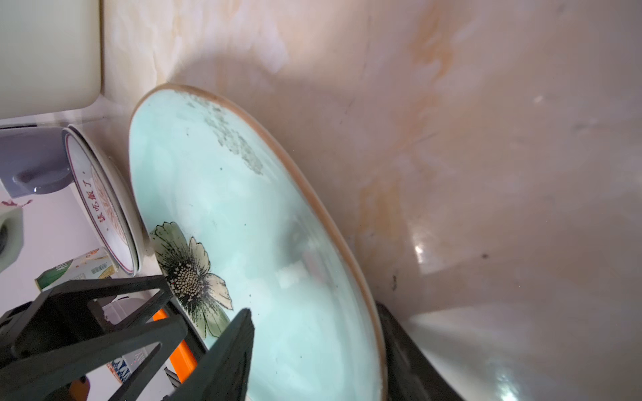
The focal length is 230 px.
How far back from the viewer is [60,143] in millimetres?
328

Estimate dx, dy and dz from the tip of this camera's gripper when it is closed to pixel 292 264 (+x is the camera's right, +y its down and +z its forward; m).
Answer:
(-0.009, -0.018, 0.012)

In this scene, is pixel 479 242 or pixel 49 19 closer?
pixel 479 242

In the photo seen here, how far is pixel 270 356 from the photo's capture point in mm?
151

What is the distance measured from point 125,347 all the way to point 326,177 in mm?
158

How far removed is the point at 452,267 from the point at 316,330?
7.3 centimetres

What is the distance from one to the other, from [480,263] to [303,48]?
0.271 ft

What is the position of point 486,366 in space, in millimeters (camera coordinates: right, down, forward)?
(56, 53, 73)

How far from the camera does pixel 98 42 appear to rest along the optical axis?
17.1 cm

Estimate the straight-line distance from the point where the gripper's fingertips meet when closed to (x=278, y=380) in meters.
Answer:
0.09

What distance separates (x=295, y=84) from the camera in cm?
8.1

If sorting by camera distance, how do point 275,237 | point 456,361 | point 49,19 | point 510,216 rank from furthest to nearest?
1. point 49,19
2. point 275,237
3. point 456,361
4. point 510,216

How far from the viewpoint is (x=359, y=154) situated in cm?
7.6

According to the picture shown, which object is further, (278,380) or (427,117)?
(278,380)

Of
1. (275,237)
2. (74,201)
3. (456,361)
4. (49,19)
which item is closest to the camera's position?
(456,361)

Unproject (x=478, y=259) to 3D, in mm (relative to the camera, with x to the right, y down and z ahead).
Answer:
(47, 18, 64)

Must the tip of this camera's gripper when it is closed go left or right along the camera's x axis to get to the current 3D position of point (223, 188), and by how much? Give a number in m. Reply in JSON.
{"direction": "left", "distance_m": 0.045}

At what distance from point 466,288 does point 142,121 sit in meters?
0.16

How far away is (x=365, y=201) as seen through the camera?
0.263 ft

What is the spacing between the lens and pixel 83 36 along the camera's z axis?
16.1 centimetres

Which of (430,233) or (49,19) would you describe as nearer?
(430,233)

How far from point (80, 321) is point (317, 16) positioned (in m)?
0.26

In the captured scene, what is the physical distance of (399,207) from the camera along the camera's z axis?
0.07 m

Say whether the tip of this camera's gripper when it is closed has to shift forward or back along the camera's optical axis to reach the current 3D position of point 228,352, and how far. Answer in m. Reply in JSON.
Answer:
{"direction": "back", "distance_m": 0.025}

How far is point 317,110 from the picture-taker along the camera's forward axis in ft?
0.26

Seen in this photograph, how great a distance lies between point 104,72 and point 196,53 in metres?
0.15

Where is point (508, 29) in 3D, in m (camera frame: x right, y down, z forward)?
(0.041, -0.032, 0.047)
